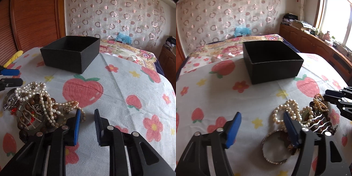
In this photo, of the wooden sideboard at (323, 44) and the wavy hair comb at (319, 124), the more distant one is the wooden sideboard.
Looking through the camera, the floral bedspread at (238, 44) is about 970 millimetres away.
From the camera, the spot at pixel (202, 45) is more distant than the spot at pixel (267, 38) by 192 millimetres.
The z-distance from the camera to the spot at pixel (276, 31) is 1818 millimetres.
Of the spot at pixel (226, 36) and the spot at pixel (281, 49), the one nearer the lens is the spot at pixel (281, 49).
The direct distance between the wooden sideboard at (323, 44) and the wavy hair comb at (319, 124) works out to 1401 millimetres.
